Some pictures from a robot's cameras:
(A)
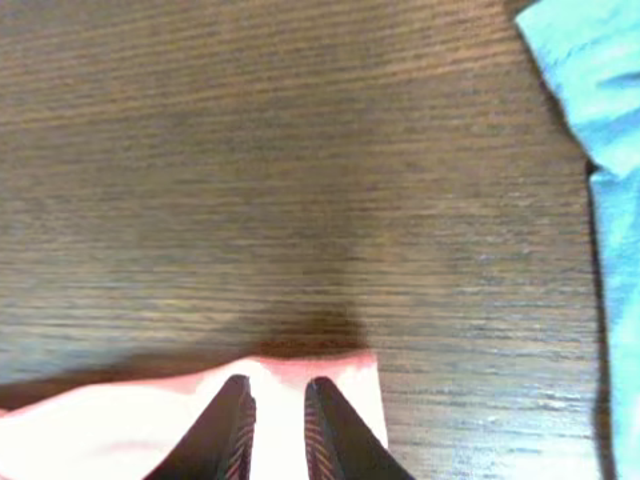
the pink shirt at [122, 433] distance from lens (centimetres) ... 13.6
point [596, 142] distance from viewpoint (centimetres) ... 11.2
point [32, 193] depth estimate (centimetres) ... 14.7
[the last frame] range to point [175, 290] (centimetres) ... 14.0
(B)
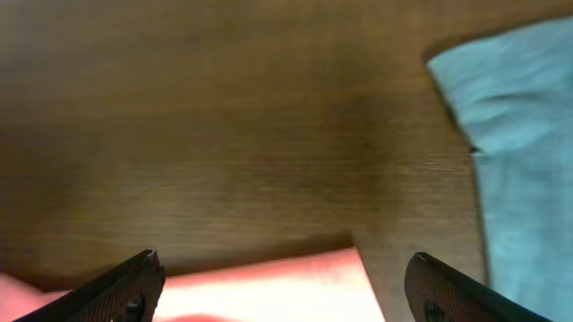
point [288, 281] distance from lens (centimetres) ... 14.2
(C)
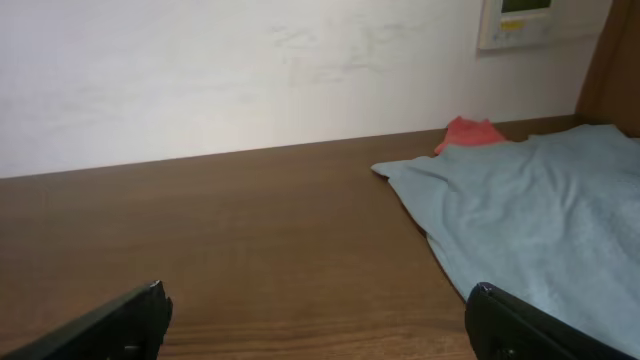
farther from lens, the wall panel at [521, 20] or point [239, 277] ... wall panel at [521, 20]
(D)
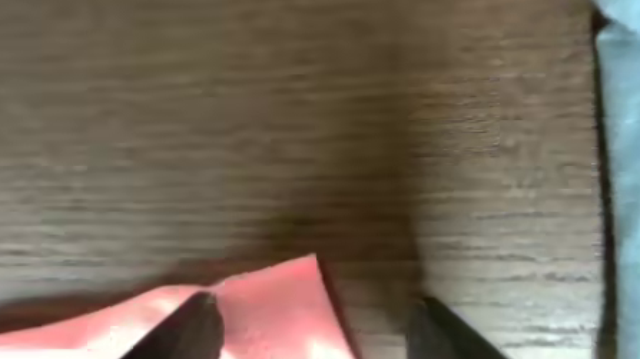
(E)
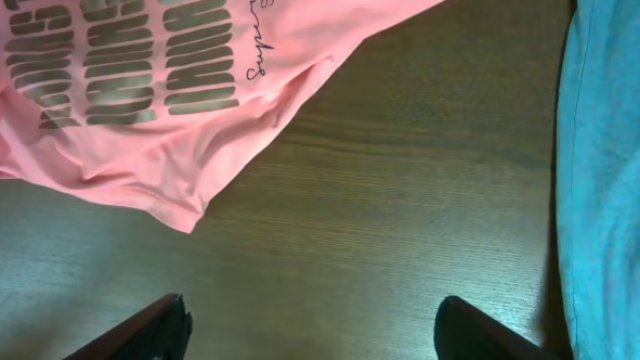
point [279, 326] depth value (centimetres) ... 33.8
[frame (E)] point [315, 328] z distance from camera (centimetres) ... 33.4
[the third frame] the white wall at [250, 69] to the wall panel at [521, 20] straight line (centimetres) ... 46.1
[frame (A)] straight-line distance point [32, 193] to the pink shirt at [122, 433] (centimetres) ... 9.0
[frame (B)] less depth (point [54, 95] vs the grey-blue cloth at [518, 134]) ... grey-blue cloth at [518, 134]
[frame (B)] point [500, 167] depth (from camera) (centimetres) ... 11.8
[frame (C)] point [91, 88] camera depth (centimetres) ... 55.4
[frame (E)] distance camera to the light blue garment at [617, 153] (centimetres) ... 27.2
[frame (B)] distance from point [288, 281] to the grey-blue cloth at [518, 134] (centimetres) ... 11.9
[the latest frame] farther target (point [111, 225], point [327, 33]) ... point [111, 225]
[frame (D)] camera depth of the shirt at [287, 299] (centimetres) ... 10.3
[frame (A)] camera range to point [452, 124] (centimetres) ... 12.3
